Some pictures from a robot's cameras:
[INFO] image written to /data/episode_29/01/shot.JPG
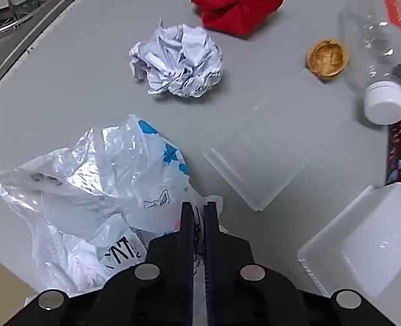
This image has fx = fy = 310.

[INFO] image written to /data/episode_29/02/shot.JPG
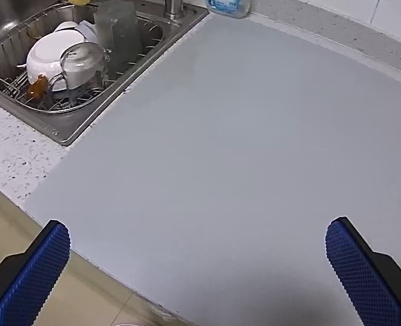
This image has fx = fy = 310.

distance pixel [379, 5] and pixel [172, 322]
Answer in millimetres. 1068 millimetres
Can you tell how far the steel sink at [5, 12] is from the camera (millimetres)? 750 millimetres
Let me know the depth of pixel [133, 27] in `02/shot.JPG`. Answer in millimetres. 492 millimetres
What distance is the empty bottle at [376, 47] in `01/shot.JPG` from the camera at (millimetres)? 188 millimetres
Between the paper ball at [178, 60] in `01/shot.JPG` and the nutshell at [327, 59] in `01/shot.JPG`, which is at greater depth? The nutshell
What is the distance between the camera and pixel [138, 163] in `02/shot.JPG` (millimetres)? 345 millimetres
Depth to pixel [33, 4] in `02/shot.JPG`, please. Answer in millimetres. 719 millimetres
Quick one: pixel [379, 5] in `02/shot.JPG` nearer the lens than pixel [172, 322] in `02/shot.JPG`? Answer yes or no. Yes
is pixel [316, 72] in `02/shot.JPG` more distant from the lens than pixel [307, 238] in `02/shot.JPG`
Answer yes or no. Yes
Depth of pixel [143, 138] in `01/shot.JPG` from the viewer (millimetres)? 151 millimetres
